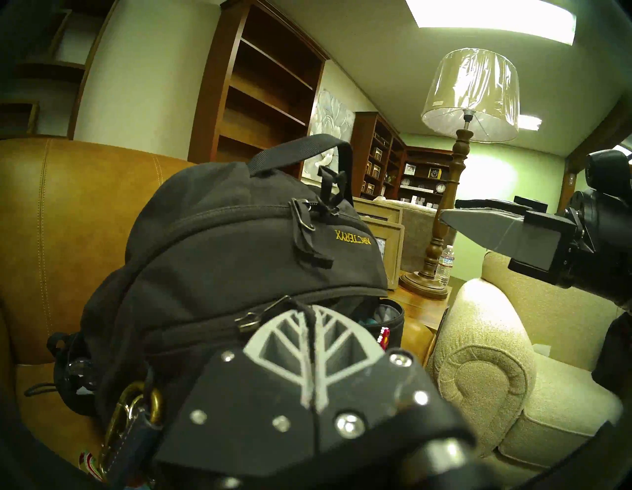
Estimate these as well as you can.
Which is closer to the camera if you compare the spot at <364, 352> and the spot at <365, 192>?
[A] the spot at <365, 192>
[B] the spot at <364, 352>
[B]
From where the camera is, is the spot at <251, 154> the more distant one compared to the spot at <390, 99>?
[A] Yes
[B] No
[B]
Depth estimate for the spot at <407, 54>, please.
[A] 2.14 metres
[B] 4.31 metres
[A]
